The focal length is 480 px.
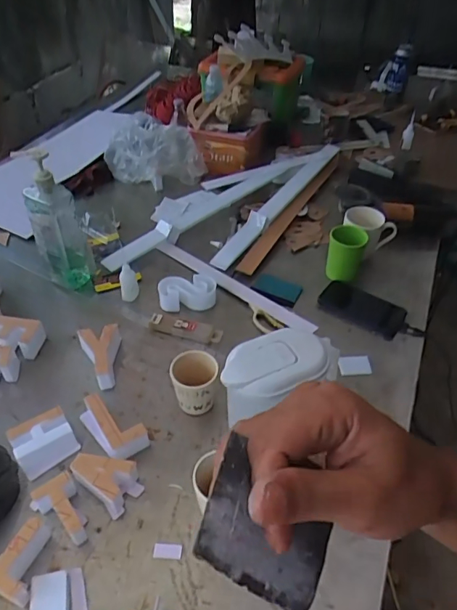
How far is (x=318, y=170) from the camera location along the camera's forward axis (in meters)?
1.313

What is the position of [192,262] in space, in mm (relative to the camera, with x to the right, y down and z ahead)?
(-81, -96, 1087)

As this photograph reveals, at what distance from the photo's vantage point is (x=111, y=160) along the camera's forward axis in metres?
1.417

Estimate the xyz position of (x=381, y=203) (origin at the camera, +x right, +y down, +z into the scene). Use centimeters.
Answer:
(36.1, -23.8, 112.9)

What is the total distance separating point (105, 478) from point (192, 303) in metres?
0.407

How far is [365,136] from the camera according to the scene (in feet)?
4.881

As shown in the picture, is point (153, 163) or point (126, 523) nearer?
point (126, 523)

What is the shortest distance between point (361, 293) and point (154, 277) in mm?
458

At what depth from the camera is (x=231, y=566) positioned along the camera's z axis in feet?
0.670

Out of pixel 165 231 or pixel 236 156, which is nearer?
pixel 165 231

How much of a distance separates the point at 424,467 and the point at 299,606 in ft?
0.285

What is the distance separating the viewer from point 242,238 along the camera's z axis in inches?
43.11

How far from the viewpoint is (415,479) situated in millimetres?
226

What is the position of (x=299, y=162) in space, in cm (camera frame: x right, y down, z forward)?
(19.6, -39.6, 133.2)

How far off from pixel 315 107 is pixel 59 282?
47.38 inches

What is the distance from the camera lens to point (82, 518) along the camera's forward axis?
0.658 metres

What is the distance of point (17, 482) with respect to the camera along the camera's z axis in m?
0.702

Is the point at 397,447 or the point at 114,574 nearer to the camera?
the point at 397,447

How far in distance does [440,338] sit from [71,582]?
56.15 inches

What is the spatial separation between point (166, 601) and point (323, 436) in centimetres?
48.8

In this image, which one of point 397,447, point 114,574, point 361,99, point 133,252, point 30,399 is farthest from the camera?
point 361,99

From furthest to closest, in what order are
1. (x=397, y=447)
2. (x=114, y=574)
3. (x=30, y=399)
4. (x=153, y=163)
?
(x=153, y=163), (x=30, y=399), (x=114, y=574), (x=397, y=447)

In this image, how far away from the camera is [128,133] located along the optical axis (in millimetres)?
1394
